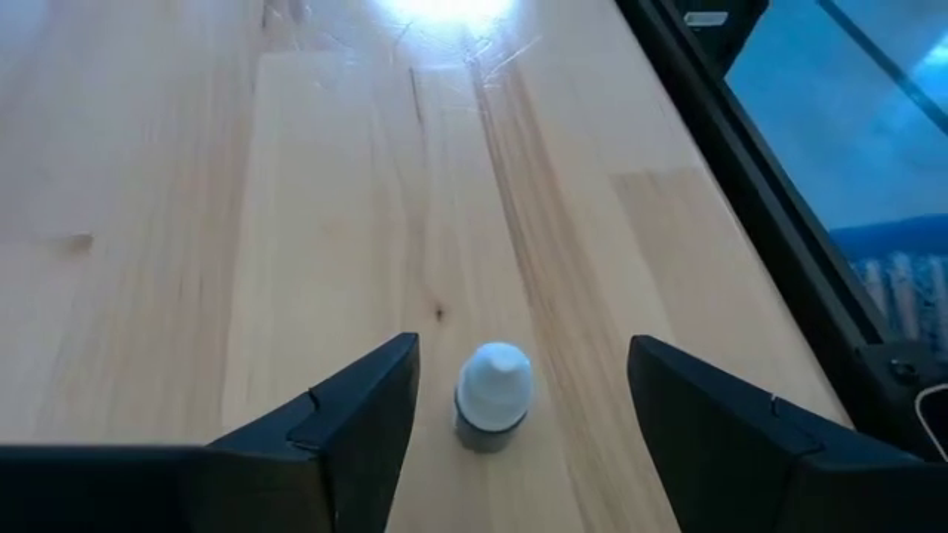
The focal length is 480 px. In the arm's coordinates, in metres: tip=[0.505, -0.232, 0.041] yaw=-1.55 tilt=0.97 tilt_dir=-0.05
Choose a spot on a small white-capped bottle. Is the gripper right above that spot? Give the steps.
Small white-capped bottle: pixel (492, 391)
Where the gripper would land: (522, 355)
Offset right in the picture ≈ -0.007 m
Offset up in the picture ≈ -0.009 m
Picture right, in the arm's axes = (cos(yaw), sin(yaw)) = (cos(-1.55), sin(-1.55)) = (0.021, -1.000)
Picture up, in the arm's axes = (-sin(yaw), cos(yaw)) = (1.000, 0.021)
Move = offset right * picture right + offset up * picture up = -0.007 * (0.021, -1.000) + (-0.009) * (1.000, 0.021) = (-0.009, 0.007) m
New position = tip + move = (0.505, -0.232) + (-0.009, 0.007) = (0.496, -0.225) m
Length of the move = sqrt((-0.009)^2 + 0.007^2) = 0.011 m
Lined up (within 0.02 m)? 0.011 < 0.02, so yes
